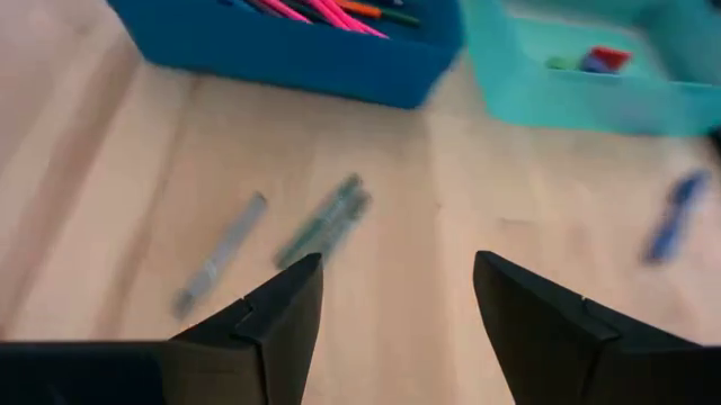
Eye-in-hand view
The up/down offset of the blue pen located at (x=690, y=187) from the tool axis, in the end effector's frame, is 4.4 cm down.
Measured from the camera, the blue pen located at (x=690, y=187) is 32.3 cm away.
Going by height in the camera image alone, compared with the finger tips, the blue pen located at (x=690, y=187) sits higher.
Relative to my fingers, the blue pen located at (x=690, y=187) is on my right.
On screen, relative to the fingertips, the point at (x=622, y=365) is lower.
